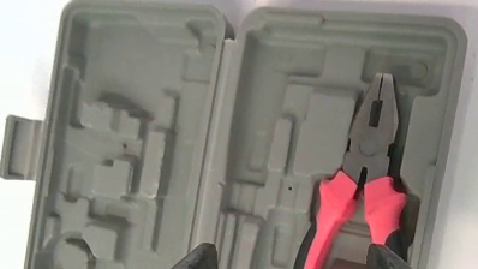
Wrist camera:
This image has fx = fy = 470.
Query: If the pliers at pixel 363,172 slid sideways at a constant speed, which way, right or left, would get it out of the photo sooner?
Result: right
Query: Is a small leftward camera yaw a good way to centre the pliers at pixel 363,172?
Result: no
